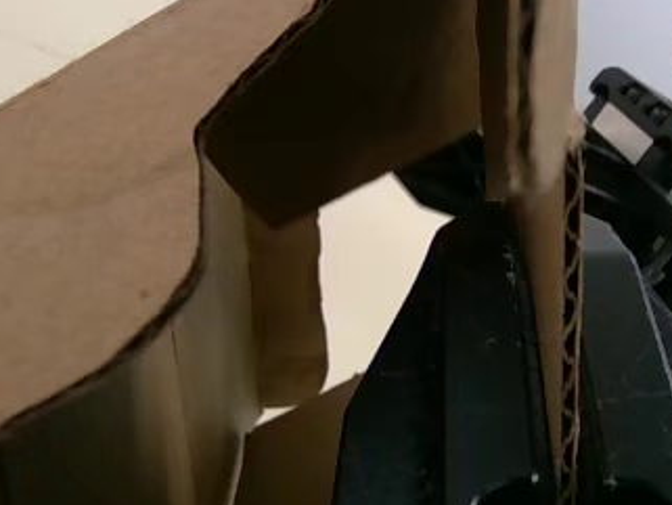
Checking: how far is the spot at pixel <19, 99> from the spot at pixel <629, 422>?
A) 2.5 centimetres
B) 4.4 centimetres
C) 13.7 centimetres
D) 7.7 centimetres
D
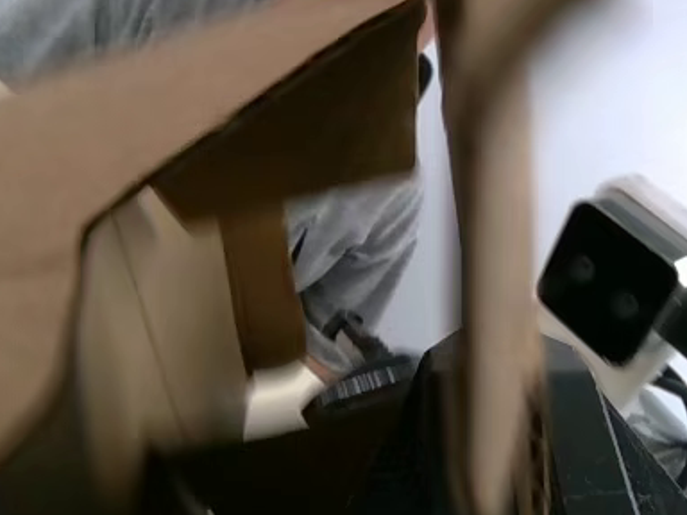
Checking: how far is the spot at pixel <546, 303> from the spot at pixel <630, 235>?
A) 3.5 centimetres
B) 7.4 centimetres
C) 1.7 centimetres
A
